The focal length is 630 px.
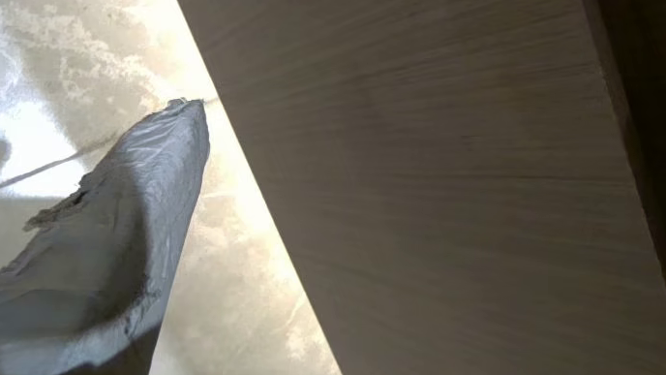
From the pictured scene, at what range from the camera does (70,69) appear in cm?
53.5

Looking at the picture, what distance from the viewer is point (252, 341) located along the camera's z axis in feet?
1.98

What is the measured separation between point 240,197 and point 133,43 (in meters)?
0.17

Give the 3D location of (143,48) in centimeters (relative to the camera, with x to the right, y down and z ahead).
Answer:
(-16.4, -12.2, 55.9)

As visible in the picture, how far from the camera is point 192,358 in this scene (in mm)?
579

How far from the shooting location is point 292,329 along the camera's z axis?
0.62m

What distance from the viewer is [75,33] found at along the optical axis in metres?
0.54

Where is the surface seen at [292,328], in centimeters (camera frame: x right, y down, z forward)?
(-3.8, 13.7, 62.0)

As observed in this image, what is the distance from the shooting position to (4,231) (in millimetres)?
521

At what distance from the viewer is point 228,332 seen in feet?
1.95

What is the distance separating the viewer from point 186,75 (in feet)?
1.89

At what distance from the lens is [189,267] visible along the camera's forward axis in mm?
584

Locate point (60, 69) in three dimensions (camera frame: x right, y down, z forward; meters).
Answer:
(-0.223, -0.098, 0.532)

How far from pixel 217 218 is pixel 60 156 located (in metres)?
0.14
